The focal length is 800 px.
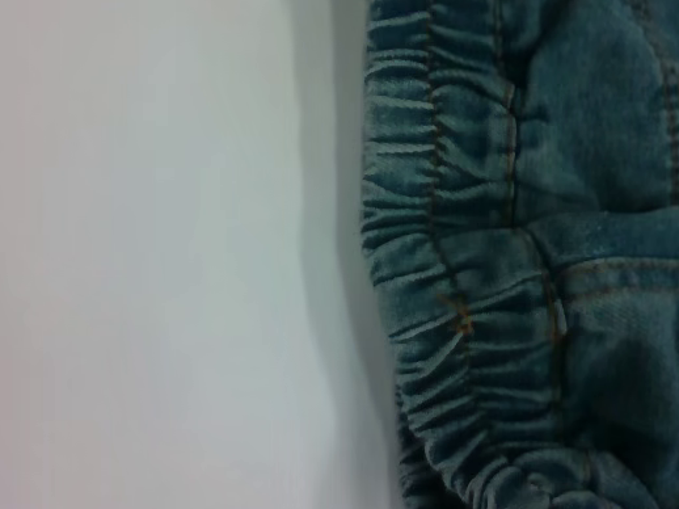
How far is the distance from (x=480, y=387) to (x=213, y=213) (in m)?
0.08

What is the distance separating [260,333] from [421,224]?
0.171ft

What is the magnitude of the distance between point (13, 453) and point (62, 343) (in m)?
0.02

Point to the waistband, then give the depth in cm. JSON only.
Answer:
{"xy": [458, 272], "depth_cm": 21.0}

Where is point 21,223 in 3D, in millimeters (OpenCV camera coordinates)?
(-70, -7, 178)

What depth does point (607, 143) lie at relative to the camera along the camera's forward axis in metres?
0.23

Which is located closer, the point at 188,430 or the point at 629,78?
the point at 188,430

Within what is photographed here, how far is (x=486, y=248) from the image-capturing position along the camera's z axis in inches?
8.41

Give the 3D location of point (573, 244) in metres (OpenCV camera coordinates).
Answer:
(0.063, -0.003, 0.215)

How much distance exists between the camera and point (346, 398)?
20.0 centimetres

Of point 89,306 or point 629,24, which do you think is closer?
point 89,306

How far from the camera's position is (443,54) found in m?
0.22

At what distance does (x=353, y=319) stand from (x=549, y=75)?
0.09 metres

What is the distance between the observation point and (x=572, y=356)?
8.27 inches

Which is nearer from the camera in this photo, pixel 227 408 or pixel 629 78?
pixel 227 408

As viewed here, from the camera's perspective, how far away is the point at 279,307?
197mm

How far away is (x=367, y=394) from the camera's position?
0.20 m

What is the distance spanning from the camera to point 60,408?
175mm
